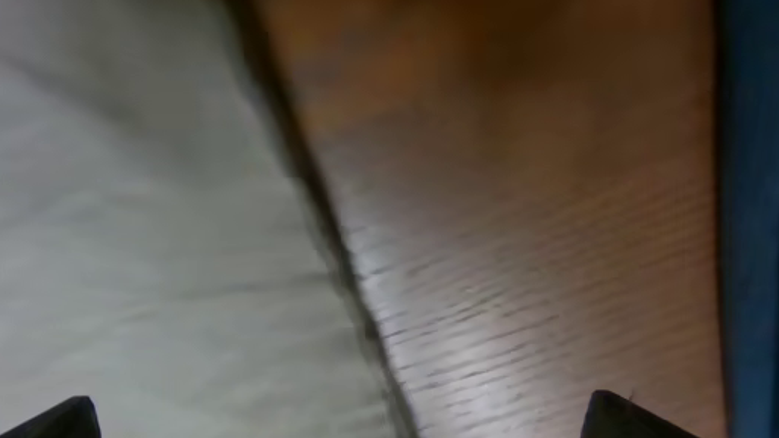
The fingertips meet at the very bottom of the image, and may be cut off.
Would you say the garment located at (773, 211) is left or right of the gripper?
right
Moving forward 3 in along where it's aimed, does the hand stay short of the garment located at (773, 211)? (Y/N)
N
